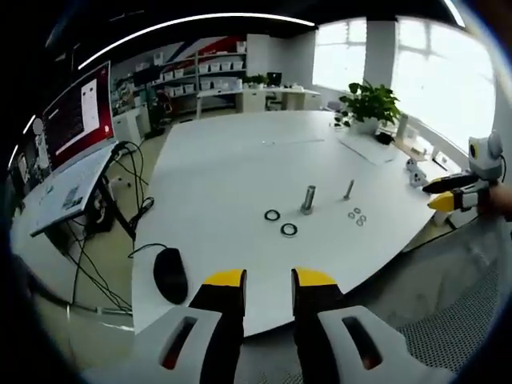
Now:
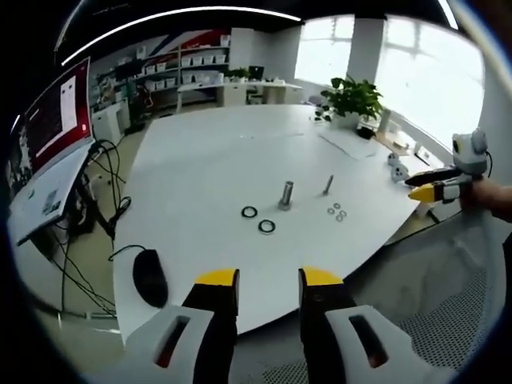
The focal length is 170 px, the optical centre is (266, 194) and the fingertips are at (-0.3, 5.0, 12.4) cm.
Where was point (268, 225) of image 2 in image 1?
[291, 228]
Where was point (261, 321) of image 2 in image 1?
[274, 323]
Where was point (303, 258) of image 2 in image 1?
[323, 261]
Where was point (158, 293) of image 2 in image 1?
[179, 291]
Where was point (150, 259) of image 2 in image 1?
[172, 258]
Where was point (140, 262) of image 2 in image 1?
[161, 260]
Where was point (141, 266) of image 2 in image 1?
[162, 264]
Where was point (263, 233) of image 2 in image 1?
[285, 236]
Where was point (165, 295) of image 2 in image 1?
[185, 294]
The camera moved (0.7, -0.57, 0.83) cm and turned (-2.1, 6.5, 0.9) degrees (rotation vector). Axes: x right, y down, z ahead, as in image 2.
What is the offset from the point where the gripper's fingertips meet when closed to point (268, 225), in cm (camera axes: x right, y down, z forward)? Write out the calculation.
Same point in image 1: (291, 228)
Lens distortion: small
Without the rotation = (291, 228) rotated by (2.1, -6.5, -0.9) degrees = (272, 221)
Parallax in x = 272 - 268 = 4 px, too small to triangulate
Depth by eye ≈ 34.9 cm
Right of the camera = (x - centre x) × depth / focal length = (268 - 266) × 34.9 / 170 = 0.4 cm
Down from the camera = (y - centre y) × depth / focal length = (225 - 194) × 34.9 / 170 = 6.4 cm
Offset = (right, down, depth) - fingertips = (0.4, 6.4, 34.9) - (-0.3, 5.0, 12.4) = (0.7, 1.4, 22.5) cm
Would closing now pinch that exact spot? no
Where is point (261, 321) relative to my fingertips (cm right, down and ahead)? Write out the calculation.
Same point in image 1: (274, 323)
Lens distortion: too large to triangulate
Depth by eye ≈ 20.6 cm
Right of the camera ≈ -0.8 cm
Down from the camera ≈ 19.3 cm
Offset = (right, down, depth) - fingertips = (-0.8, 19.3, 20.6) - (-0.3, 5.0, 12.4) = (-0.5, 14.3, 8.2) cm
Would closing now pinch that exact spot? no
